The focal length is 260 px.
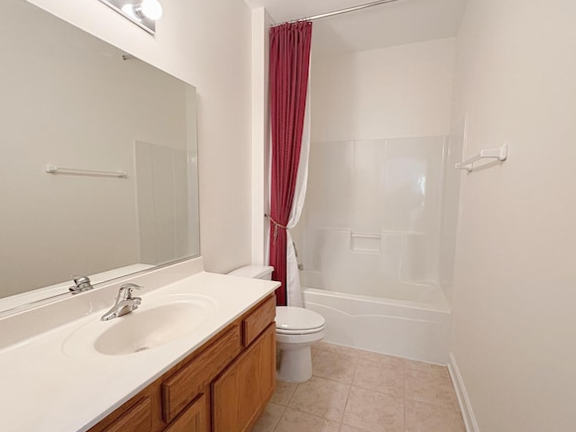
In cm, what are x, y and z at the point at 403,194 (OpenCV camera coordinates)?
(115, -21, 257)

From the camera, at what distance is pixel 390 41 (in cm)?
238

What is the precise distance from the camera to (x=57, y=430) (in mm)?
498

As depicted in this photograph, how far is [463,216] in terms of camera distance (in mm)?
1703

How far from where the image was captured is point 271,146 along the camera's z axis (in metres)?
2.08

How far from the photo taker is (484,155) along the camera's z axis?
1112mm

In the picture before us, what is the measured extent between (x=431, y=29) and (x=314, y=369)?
2.85 metres

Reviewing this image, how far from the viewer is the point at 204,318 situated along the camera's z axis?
38.9 inches

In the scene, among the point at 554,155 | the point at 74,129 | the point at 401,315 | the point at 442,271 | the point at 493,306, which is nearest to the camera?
the point at 554,155

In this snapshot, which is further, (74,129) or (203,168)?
(203,168)

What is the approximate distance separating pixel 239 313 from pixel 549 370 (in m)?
0.98

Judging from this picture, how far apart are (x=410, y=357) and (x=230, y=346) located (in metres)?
1.62

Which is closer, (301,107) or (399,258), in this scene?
(301,107)

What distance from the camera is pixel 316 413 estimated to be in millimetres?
1468

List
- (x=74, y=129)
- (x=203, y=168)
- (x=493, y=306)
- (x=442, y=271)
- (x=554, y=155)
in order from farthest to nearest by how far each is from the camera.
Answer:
(x=442, y=271) → (x=203, y=168) → (x=493, y=306) → (x=74, y=129) → (x=554, y=155)

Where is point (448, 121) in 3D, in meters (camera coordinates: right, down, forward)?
(1.49, -0.87, 2.38)

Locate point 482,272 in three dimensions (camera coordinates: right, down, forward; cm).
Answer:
(99, 29, 129)

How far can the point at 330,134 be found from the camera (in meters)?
2.82

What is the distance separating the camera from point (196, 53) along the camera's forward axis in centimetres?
149

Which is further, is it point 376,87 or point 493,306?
point 376,87

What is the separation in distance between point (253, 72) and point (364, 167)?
1395 millimetres

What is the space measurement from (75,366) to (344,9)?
242 centimetres

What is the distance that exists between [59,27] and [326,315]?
221 cm
